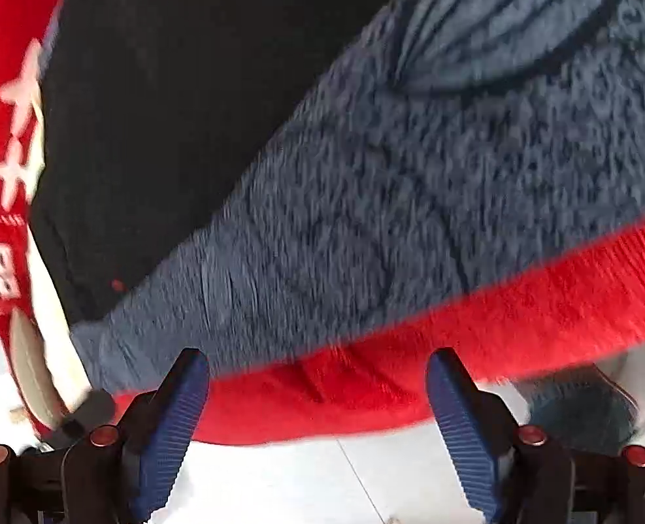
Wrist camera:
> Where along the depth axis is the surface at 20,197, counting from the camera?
0.656 meters
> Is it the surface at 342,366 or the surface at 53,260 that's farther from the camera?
The surface at 53,260
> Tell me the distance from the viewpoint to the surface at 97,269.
0.211 meters
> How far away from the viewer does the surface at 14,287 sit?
1.009 meters
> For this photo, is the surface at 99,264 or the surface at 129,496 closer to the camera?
The surface at 129,496
